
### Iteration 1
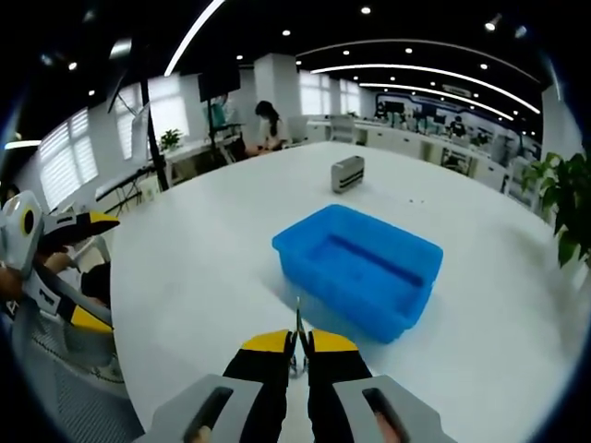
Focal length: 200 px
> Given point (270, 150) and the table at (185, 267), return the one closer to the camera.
table at (185, 267)
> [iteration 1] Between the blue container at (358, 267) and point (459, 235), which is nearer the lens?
blue container at (358, 267)

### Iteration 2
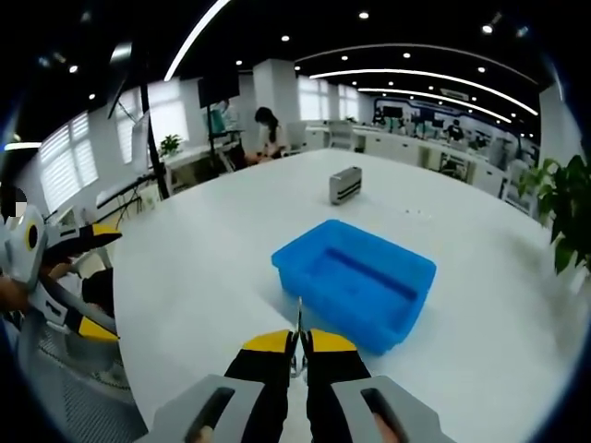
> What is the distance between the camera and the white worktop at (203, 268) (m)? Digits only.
0.289
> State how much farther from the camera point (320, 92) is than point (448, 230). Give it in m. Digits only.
4.324
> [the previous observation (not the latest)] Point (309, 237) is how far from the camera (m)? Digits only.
0.258

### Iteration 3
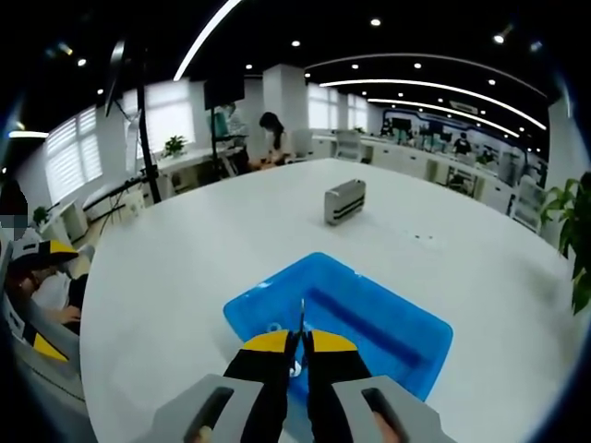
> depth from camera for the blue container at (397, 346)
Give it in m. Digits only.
0.155
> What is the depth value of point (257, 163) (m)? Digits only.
2.197
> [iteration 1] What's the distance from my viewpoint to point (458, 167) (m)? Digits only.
3.108
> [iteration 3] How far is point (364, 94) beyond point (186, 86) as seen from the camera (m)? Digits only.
2.214
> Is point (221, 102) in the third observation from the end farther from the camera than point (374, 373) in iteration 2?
Yes
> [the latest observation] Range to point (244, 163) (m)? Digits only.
2.299
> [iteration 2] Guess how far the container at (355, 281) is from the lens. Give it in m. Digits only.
0.250
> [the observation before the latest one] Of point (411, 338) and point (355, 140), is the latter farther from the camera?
Yes
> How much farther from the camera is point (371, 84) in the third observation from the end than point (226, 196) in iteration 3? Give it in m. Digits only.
3.923
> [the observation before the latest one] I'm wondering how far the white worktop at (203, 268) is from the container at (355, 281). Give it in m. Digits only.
0.234
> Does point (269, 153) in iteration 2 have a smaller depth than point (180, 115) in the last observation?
Yes
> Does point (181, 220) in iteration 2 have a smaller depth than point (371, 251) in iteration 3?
No
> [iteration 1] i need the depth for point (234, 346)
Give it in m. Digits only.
0.165
